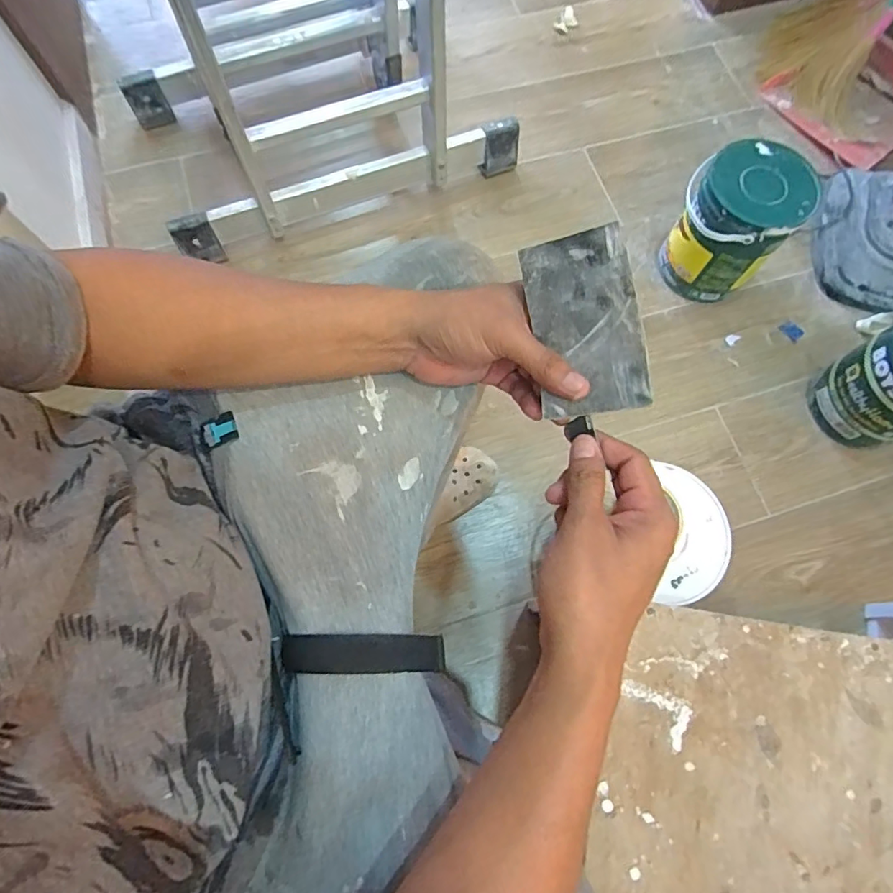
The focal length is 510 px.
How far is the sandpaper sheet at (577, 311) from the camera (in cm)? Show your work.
Edge pixels: (570, 235), (600, 414)
Real span ~ 11.7 cm
Span in pixels = sqrt((600 - 570)**2 + (414 - 235)**2) = 181 px
Distance from the camera = focal length * real span / span in pixels = 510 * 11.7 / 181 = 33.0 cm
